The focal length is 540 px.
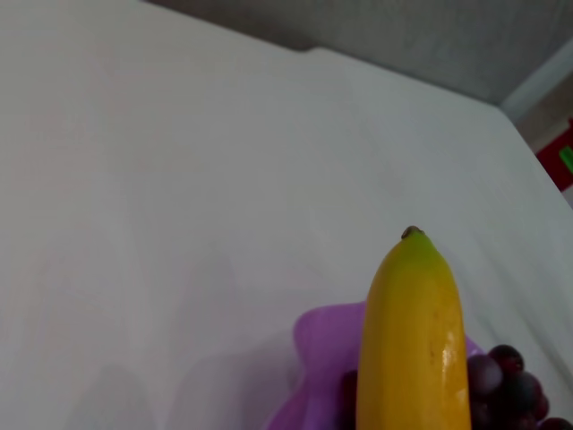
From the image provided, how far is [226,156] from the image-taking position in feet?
1.395

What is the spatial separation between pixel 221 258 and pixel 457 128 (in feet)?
1.613

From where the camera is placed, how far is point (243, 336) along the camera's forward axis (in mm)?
331

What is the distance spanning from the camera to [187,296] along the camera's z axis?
0.326 m

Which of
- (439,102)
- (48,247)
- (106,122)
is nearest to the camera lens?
(48,247)

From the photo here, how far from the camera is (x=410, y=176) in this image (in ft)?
1.906

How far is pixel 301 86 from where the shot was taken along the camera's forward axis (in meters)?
0.563

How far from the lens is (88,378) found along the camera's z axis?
26.6 centimetres

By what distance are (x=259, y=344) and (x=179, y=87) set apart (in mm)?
225

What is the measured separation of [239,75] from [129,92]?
5.18 inches

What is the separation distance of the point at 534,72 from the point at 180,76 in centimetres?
64.5

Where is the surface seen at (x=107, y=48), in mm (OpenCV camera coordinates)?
(-133, -130, 424)

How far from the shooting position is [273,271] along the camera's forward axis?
1.239 feet

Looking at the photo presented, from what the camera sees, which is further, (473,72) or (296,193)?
(473,72)

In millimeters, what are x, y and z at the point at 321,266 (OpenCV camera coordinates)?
(31, 37, 411)

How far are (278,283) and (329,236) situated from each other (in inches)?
3.16

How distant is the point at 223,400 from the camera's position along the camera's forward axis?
0.978 ft

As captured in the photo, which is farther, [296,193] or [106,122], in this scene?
[296,193]

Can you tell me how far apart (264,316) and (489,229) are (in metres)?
0.361

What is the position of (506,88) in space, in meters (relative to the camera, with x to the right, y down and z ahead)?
(0.358, -0.205, 0.873)

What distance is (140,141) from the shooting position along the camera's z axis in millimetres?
381

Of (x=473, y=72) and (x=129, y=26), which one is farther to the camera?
(x=473, y=72)

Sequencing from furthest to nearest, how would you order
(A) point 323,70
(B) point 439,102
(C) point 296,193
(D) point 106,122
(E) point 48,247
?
(B) point 439,102 → (A) point 323,70 → (C) point 296,193 → (D) point 106,122 → (E) point 48,247
